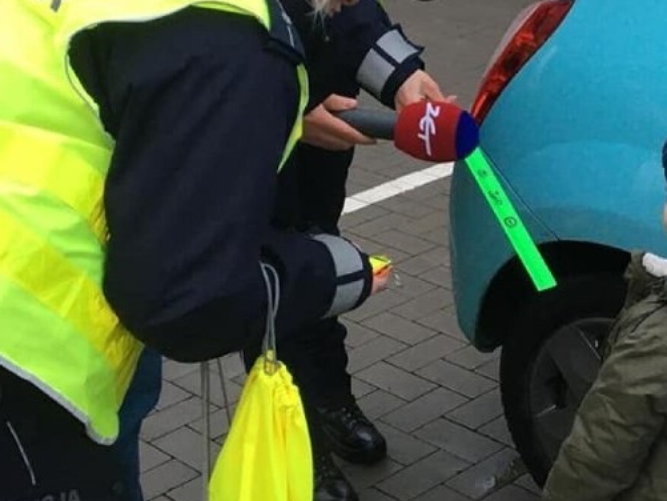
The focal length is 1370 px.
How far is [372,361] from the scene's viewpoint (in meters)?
4.07

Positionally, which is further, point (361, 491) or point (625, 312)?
point (361, 491)

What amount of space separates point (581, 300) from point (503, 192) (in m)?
0.33

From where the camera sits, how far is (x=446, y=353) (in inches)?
161

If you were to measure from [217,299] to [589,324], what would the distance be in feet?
4.69

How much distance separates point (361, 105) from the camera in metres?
2.79

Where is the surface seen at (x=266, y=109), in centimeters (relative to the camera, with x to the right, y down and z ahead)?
(-8, -17, 166)

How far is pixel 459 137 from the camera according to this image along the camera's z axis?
92.7 inches

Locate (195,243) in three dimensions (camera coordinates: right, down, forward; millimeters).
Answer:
(-163, -9, 1626)

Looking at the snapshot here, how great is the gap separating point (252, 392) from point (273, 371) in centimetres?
4

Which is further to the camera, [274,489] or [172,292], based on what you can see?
[274,489]

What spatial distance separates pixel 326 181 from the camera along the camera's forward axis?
10.9ft

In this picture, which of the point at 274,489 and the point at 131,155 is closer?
the point at 131,155

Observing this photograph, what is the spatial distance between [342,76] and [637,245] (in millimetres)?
685

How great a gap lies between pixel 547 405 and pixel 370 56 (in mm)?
910

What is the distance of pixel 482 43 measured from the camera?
24.3ft

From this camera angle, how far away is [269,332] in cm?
184

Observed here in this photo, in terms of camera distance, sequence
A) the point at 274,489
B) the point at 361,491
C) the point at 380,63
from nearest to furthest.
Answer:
1. the point at 274,489
2. the point at 380,63
3. the point at 361,491

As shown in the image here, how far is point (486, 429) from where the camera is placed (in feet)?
12.0

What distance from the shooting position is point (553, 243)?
114 inches

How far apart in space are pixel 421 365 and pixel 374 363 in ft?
0.46

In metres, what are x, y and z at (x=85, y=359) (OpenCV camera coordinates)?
(-0.32, 0.14, 1.77)

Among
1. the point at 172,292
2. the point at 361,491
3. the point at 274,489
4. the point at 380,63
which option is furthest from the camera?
the point at 361,491
